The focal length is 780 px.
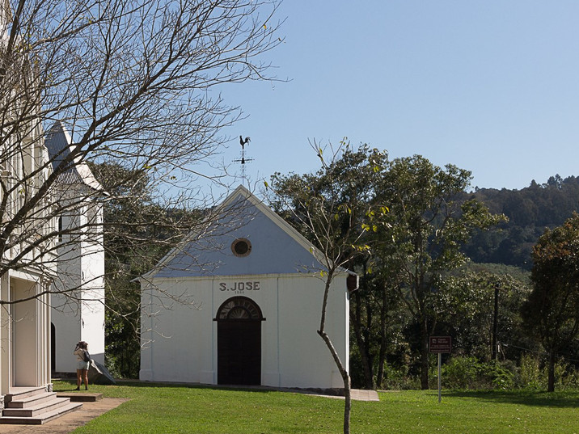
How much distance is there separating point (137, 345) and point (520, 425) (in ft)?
81.7

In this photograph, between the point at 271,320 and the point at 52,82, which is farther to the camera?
the point at 271,320

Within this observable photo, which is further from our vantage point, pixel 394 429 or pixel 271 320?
pixel 271 320

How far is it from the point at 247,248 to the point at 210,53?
19671mm

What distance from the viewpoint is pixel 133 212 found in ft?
31.6

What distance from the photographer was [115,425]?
15.2 meters

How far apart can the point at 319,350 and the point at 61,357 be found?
9756 mm

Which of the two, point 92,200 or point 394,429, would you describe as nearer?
point 92,200

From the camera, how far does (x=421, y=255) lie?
121 ft

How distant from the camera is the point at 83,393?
69.9 ft

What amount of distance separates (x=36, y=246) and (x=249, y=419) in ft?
30.7

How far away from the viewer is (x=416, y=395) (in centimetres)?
2668

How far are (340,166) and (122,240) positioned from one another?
25122 mm

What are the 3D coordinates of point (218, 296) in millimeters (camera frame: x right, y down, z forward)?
(-2620, 2939, 28789)

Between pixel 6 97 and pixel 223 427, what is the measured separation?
8.81 metres

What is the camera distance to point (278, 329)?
28065 mm

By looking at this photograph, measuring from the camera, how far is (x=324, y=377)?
27387 millimetres

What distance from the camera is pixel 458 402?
2359 cm

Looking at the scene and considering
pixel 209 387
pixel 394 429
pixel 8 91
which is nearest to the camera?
pixel 8 91

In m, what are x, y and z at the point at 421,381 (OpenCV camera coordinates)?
(6.43, 8.02, 37.69)

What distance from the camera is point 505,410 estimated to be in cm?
2082

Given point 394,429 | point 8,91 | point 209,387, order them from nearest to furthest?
point 8,91 → point 394,429 → point 209,387

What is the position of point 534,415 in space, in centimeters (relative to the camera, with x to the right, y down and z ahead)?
(619, 502, 1952)
